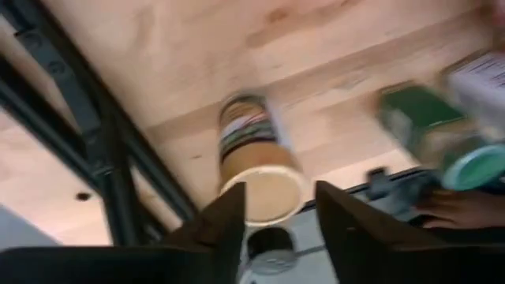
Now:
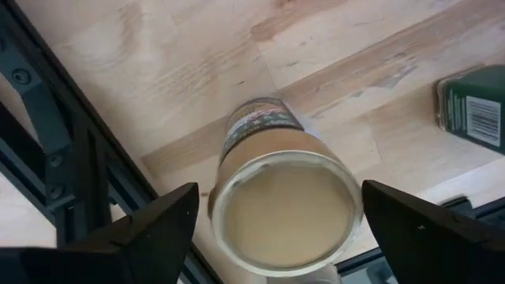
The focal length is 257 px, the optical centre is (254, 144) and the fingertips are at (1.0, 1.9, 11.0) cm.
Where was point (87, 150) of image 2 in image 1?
[114, 129]
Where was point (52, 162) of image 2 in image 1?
[89, 141]
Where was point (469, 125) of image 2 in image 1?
[393, 127]
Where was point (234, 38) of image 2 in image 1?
[232, 43]
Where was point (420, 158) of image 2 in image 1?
[360, 140]
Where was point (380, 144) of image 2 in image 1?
[333, 130]
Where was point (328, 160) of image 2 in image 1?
[290, 170]
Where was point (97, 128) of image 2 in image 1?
[115, 108]
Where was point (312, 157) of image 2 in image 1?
[281, 169]
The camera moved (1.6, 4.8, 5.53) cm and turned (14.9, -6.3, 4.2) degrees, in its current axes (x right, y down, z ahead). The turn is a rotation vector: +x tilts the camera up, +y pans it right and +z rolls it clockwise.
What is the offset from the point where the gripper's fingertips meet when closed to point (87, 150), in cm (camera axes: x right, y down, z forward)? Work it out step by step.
Same point in image 1: (114, 129)
Lens distortion: small
Corrected for the turn = (114, 129) rotated by (-14.9, 6.3, -4.2) degrees = (148, 205)
Parallax in x = 148 - 87 = 61 px
Pixels from centre = 148 - 254 = -106 px
Depth = (focal length · move right - pixels from centre · move ahead) / parallax = (257 · 1.6 - (-106) · 5.53) / 61 = (411.2 - (-586.18)) / 61 = 997.38 / 61 = 16.4 cm
Right of the camera = (x - centre x) · depth / focal length = (87 - 254) · 16.4 / 257 = -10.7 cm
Down from the camera = (y - centre y) · depth / focal length = (150 - 144) · 16.4 / 257 = 0.4 cm
Offset = (right, down, depth) - fingertips = (-10.7, 0.4, 16.4) - (1.0, 1.9, 11.0) = (-11.7, -1.5, 5.4) cm
Between the fingers? no
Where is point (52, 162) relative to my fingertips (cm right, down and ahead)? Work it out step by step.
Same point in image 1: (89, 141)
Lens distortion: small
Corrected for the turn = (89, 141) rotated by (-14.9, 6.3, -4.2) degrees = (124, 218)
Parallax in x = 124 - 52 = 72 px
Pixels from centre = 124 - 254 = -130 px
Depth = (focal length · move right - pixels from centre · move ahead) / parallax = (257 · 1.6 - (-130) · 5.53) / 72 = (411.2 - (-718.9)) / 72 = 1130.1 / 72 = 15.7 cm
Right of the camera ≈ -12.5 cm
Down from the camera ≈ 1.1 cm
Offset = (right, down, depth) - fingertips = (-12.5, 1.1, 15.7) - (1.0, 1.9, 11.0) = (-13.5, -0.8, 4.7) cm
Between the fingers? no
